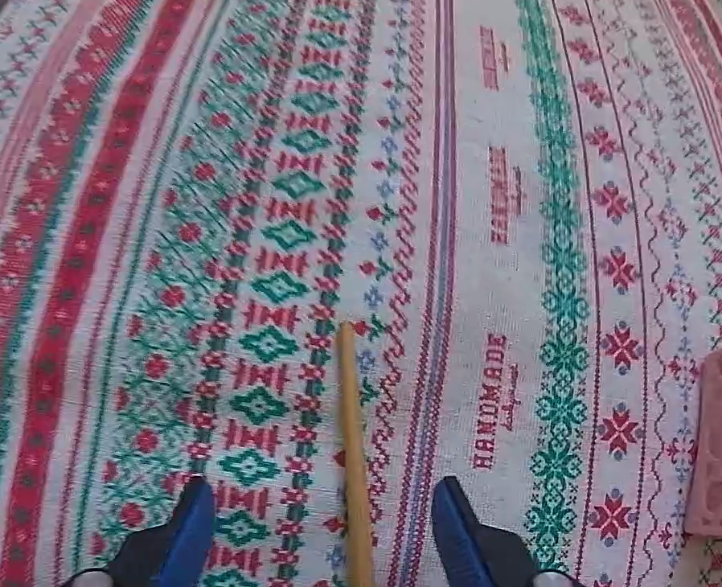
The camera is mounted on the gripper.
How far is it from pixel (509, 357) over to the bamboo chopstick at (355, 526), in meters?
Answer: 0.070m
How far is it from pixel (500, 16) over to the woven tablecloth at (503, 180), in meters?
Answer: 0.101m
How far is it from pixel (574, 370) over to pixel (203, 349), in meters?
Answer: 0.119m
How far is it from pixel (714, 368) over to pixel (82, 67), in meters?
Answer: 0.281m
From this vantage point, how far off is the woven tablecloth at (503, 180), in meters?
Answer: 0.174m
